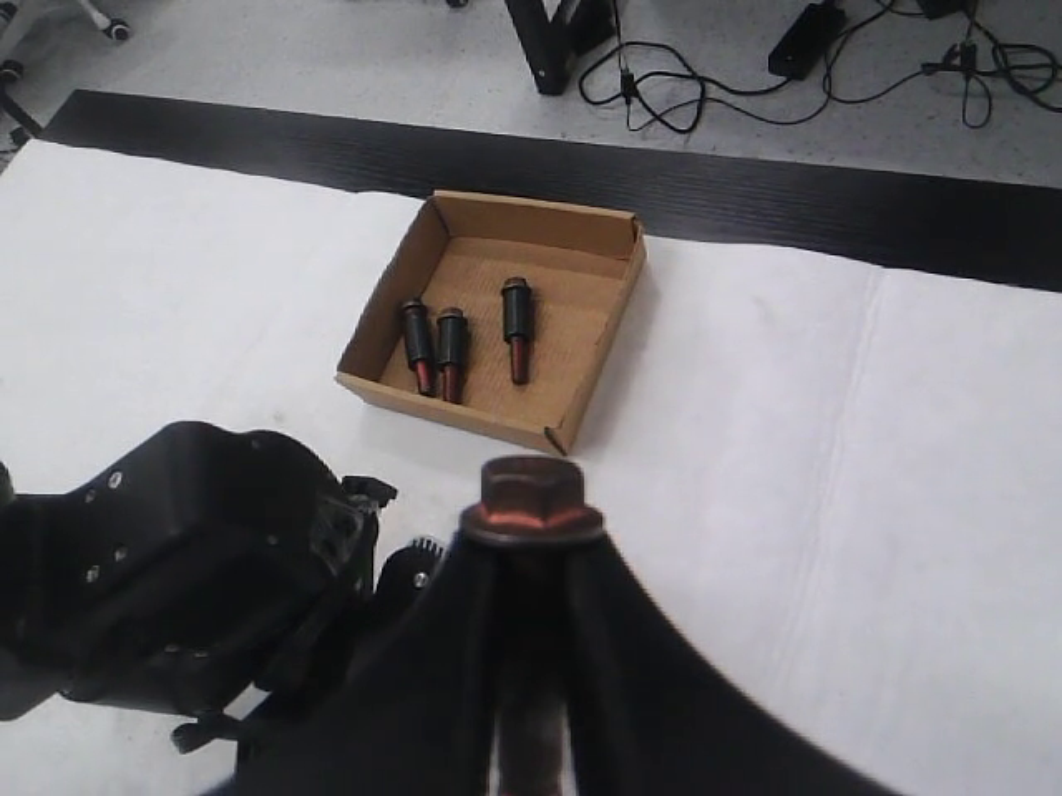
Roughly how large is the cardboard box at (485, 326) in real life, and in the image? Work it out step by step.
True span ≈ 15.9 cm
Opposite edges: (448, 423), (535, 200)
Apparent span = √((535 - 448)² + (423 - 200)²) = 239 px
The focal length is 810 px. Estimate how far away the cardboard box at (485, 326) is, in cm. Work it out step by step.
Distance = focal length × true span / apparent span = 810 × 15.9 / 239 = 53.9 cm
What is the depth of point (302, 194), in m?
0.669
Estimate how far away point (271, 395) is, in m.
0.574
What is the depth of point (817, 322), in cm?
47.9
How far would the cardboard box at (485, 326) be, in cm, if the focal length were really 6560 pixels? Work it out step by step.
Distance = focal length × true span / apparent span = 6560 × 15.9 / 239 = 436.4 cm
